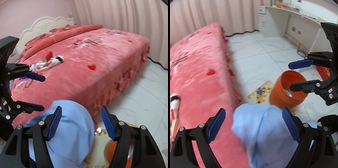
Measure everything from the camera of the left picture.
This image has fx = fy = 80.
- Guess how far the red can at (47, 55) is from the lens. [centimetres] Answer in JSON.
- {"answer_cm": 51.8}
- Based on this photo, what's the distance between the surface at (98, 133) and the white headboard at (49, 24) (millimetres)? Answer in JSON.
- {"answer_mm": 2578}
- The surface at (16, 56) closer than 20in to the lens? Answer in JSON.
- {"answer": false}
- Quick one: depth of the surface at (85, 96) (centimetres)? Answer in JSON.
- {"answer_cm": 37.2}
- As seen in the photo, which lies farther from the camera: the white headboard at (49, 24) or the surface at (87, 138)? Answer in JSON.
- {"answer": "white headboard at (49, 24)"}
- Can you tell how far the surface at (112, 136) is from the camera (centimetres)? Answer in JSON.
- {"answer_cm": 6.6}
